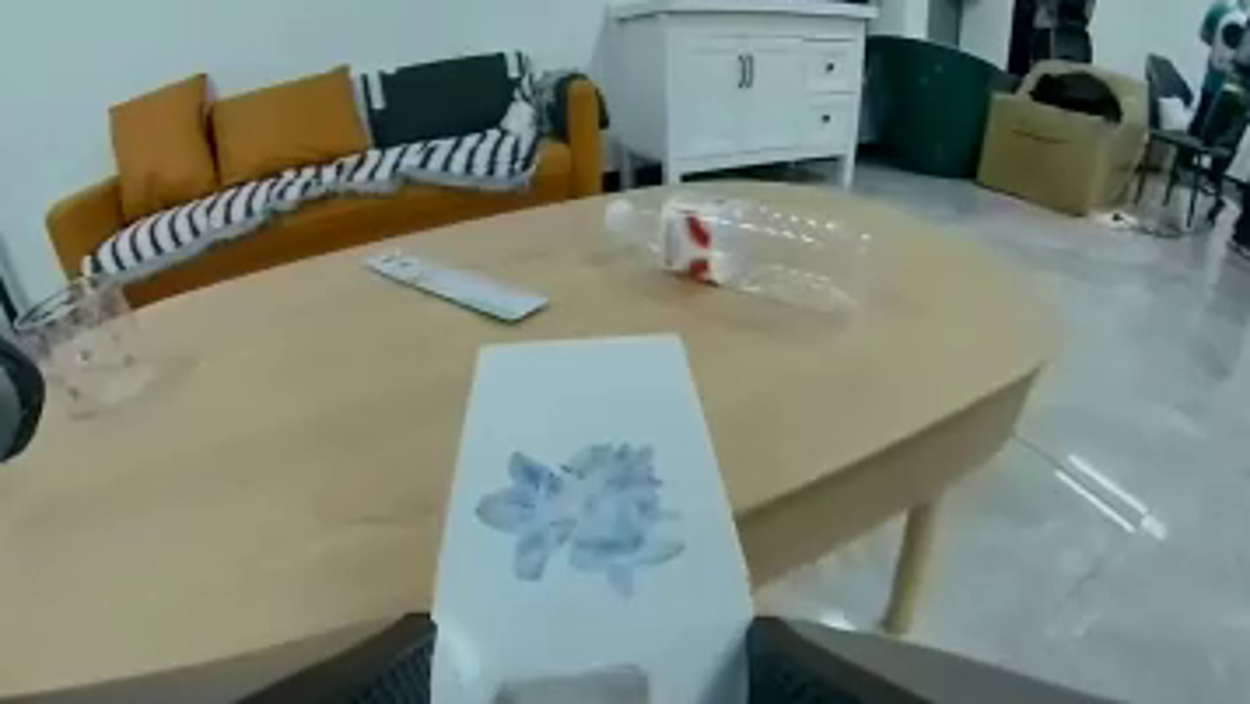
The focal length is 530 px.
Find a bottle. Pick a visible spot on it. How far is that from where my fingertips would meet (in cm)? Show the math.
Where the fingertips would meet: pixel (563, 615), depth ≈ 10.7 cm
Bottle: pixel (758, 246), depth ≈ 36.5 cm
Ahead = object depth − fingertip depth = 36.5 − 10.7 = 25.8 cm
Right of the fingertips ≈ 12.3 cm
Down from the fingertips ≈ -13.8 cm
Total distance = √(ahead² + right² + down²) = √(25.8² + 12.3² + (-13.8)²) = 31.7 cm
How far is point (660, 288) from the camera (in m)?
0.408
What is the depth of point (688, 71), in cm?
174.5
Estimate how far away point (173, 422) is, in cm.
30.8
